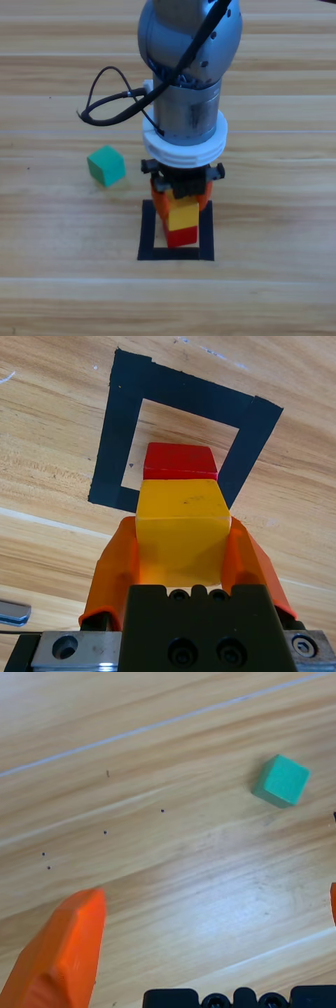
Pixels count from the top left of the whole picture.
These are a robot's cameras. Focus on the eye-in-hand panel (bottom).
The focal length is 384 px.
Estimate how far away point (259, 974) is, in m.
0.453
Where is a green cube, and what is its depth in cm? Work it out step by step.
Position in the image: (280, 780)
Edge pixels: (269, 803), (290, 759)
Size in pixels = √((290 − 269)² + (803 − 759)²) = 49 px
True size ≈ 5.1 cm
Depth = focal length × true size / size in pixels = 384 × 5.1 / 49 = 40.0 cm
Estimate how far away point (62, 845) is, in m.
0.412
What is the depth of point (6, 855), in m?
0.406
